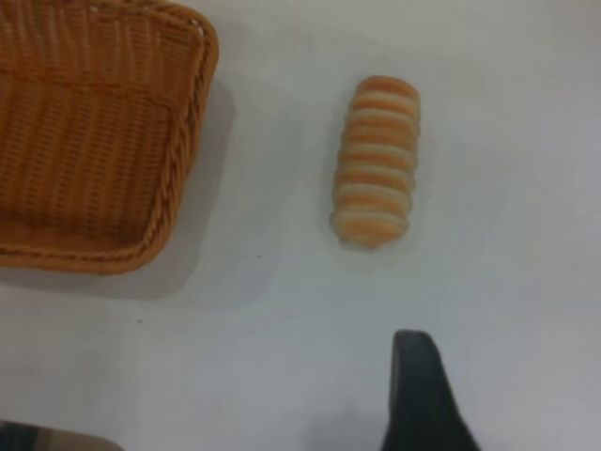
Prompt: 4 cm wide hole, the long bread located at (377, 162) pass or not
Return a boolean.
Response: False

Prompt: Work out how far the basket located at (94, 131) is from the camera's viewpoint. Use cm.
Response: ~47.5 cm

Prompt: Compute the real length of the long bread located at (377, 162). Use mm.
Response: ~140 mm

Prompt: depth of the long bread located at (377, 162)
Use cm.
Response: ~44.0 cm

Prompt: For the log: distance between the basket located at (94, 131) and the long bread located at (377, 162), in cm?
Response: ~23.3 cm

